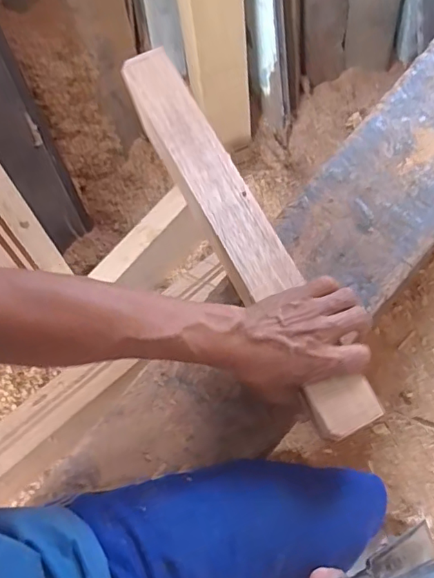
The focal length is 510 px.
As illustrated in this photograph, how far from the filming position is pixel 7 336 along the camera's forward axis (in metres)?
0.40

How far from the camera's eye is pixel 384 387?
1179 millimetres

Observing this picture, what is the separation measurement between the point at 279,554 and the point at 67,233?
2.325ft

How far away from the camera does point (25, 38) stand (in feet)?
2.87

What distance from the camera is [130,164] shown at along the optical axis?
1083 millimetres

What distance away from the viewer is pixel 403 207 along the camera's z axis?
0.67 meters

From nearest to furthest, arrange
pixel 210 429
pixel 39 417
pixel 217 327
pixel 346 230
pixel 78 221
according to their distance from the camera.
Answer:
1. pixel 217 327
2. pixel 210 429
3. pixel 346 230
4. pixel 39 417
5. pixel 78 221

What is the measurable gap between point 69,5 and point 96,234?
0.36 meters

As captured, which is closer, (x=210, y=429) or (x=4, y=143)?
(x=210, y=429)

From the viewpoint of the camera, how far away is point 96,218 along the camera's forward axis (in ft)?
3.46

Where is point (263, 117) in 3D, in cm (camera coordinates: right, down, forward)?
(10.9, -37.8, 121.7)

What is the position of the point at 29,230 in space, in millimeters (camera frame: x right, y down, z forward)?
(-276, -81, 821)

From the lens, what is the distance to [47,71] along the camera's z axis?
89.4 cm

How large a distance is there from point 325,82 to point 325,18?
134mm

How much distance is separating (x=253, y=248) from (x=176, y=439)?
0.23 metres

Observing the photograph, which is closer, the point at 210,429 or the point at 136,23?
the point at 210,429

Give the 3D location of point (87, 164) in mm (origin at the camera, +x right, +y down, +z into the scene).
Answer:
(-231, -220, 1015)

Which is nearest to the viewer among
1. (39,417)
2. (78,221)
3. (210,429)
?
(210,429)

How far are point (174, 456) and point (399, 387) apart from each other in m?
0.78

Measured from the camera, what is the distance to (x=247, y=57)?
3.713ft

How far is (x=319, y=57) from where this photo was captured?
1248 millimetres

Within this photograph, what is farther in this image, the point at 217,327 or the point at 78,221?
the point at 78,221

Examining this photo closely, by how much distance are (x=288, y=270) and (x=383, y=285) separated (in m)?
0.16
